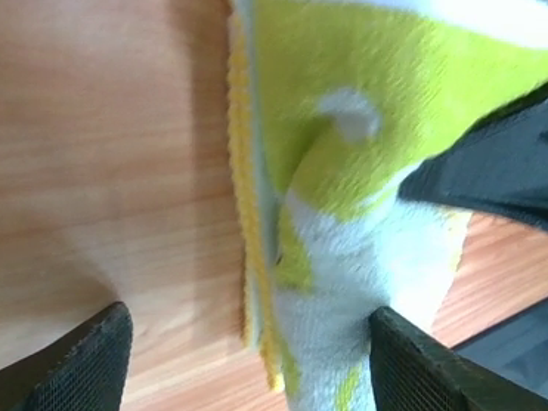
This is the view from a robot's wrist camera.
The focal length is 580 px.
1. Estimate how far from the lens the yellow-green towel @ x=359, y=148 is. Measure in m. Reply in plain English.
The distance between the camera and the yellow-green towel @ x=359, y=148 comes out to 0.118m.
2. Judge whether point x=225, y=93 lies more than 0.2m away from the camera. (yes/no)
No.
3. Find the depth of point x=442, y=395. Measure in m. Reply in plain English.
Point x=442, y=395 lies at roughly 0.091m from the camera.
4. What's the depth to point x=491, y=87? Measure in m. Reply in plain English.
From where the picture was taken, point x=491, y=87 is about 0.113m away.
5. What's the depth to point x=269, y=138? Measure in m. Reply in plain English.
Point x=269, y=138 sits 0.130m from the camera.
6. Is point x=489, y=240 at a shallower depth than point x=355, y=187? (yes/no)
No.
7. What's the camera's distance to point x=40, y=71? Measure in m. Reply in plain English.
Seen from the camera, point x=40, y=71 lies at a depth of 0.109m.
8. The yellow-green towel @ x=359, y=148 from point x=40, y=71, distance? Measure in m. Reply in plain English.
Measured point to point, the yellow-green towel @ x=359, y=148 and point x=40, y=71 are 0.064m apart.
